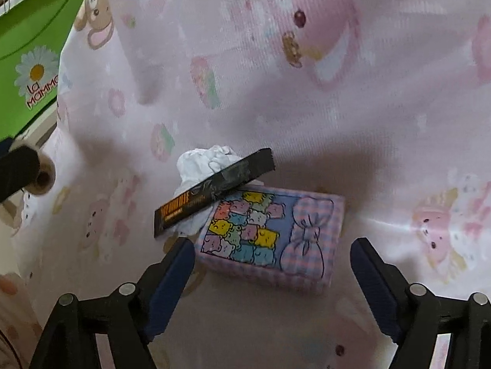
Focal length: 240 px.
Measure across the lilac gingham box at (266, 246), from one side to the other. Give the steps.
Real size: about 5.2 cm
Opposite edges: (260, 282), (276, 188)
Size in the image = sqrt((276 - 260)^2 + (282 - 188)^2) = 95 px
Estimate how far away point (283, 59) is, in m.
0.098
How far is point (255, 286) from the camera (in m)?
0.129
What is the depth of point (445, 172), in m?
0.102
